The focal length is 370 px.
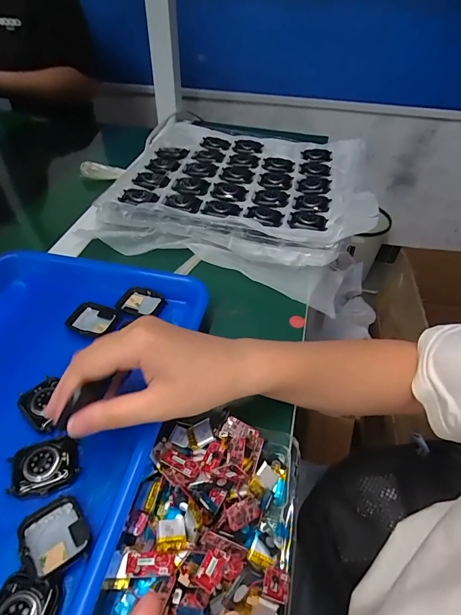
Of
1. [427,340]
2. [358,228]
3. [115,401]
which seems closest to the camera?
[115,401]

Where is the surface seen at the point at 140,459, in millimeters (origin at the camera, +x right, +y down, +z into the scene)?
(-67, 114, 276)

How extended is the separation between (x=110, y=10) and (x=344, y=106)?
0.761 metres

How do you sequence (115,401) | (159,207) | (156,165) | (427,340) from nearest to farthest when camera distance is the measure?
(115,401)
(427,340)
(159,207)
(156,165)

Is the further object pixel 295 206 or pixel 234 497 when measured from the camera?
pixel 295 206

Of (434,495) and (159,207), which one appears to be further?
(159,207)

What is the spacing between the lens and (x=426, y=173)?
38.79 inches

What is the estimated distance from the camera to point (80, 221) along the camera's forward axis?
1.626 feet

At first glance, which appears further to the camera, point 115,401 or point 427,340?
point 427,340

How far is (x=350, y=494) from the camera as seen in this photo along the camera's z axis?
372 mm

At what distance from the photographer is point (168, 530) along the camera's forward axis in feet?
0.791

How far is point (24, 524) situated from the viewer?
0.782ft

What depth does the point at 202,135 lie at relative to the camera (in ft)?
1.931

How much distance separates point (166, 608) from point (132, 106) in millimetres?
1215

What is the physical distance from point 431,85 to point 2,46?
0.989m

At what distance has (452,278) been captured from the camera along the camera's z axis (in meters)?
0.880

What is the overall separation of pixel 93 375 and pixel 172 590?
0.133 meters

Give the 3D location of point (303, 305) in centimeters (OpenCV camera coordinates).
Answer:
(8.3, -0.2, 41.5)

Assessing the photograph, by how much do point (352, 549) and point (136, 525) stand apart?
21.4 cm

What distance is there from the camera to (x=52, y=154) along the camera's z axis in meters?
1.103

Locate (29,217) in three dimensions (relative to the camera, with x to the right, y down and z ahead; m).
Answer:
(-0.497, -0.223, 0.914)

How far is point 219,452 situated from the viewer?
28.0 centimetres

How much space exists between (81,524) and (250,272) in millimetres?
301
